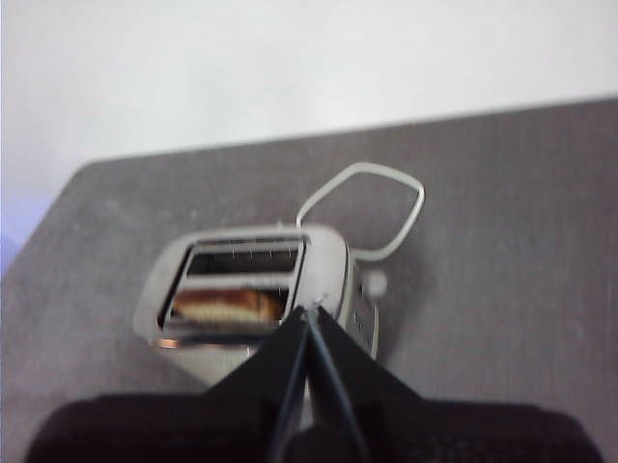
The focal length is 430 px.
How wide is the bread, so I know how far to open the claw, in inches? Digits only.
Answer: 1.4
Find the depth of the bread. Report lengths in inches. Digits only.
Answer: 18.7
